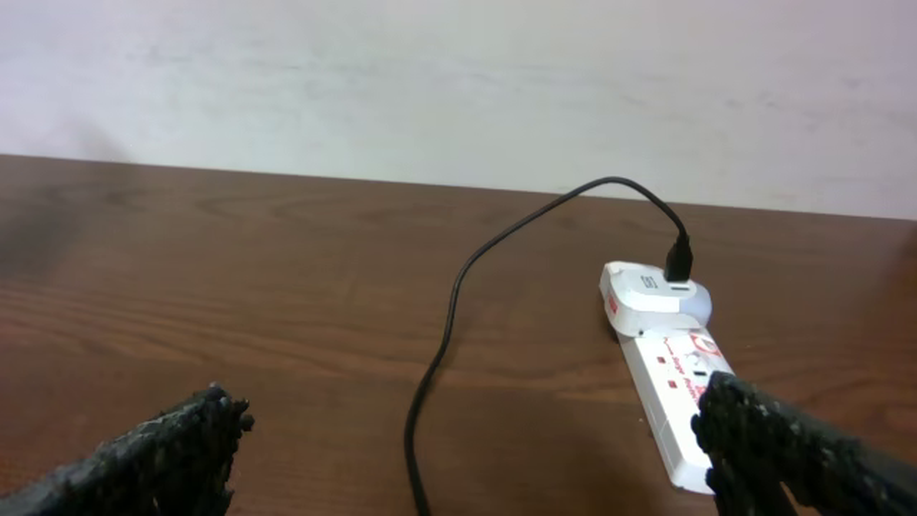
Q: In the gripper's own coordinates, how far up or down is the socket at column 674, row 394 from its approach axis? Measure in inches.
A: down 4.9 inches
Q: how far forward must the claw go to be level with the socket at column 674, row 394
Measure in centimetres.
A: about 15.3 centimetres
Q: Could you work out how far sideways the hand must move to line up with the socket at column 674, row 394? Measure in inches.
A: right 5.3 inches
